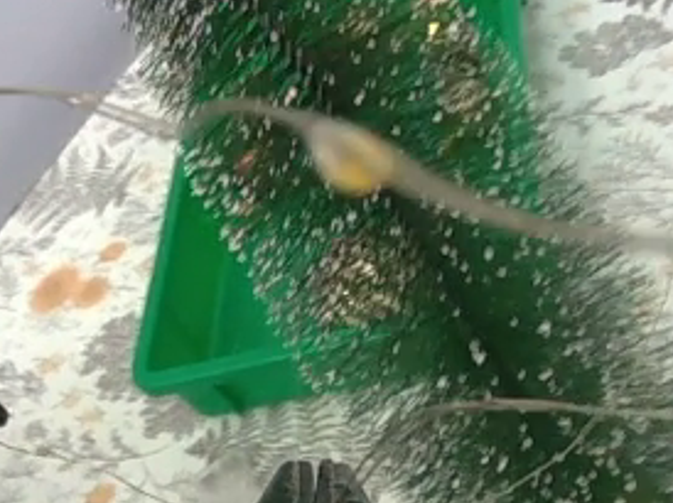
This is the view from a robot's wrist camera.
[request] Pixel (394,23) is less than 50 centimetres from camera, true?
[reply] yep
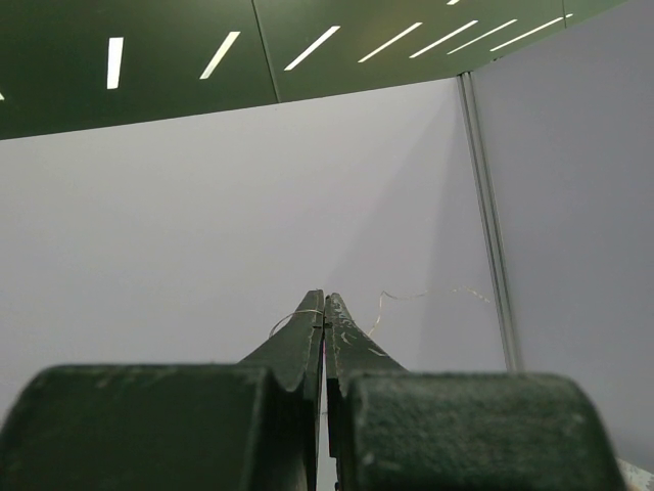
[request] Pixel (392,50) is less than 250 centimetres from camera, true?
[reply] yep
